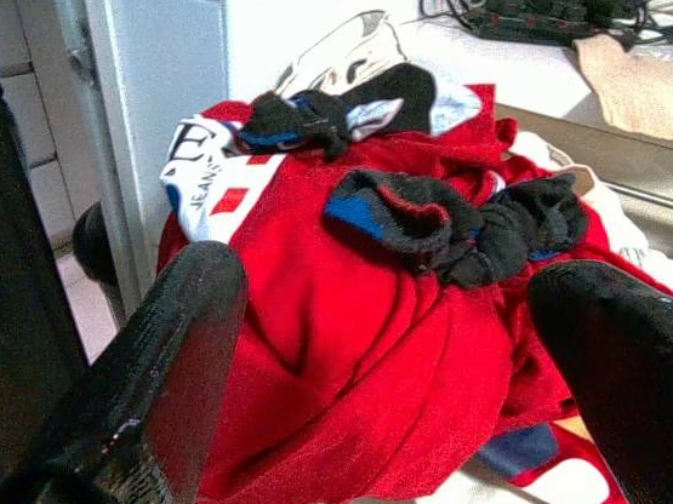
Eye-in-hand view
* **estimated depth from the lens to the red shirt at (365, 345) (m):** 0.21
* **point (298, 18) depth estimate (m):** 0.47
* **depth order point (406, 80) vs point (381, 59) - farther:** point (381, 59)
